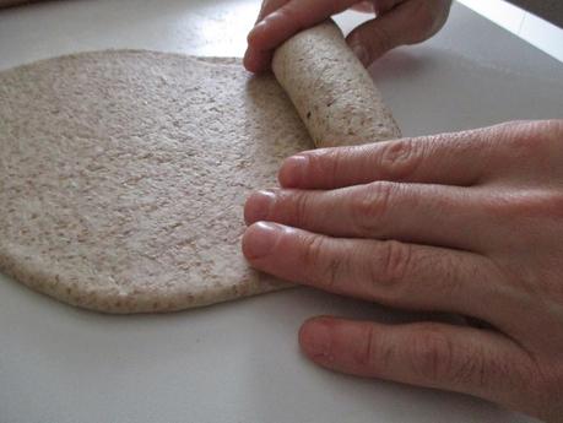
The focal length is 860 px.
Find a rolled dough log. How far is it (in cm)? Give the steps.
Pixel: (331, 90)
Endpoints: (292, 38), (372, 141)
Size in pixels = sqrt((372 - 292)^2 + (141 - 38)^2) = 130 px
Actual size: about 5.2 cm
Distance = focal length * actual size / size in pixels = 860 * 5.2 / 130 = 34.4 cm
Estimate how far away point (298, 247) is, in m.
0.28
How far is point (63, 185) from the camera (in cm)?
32.2
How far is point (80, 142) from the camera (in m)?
0.34
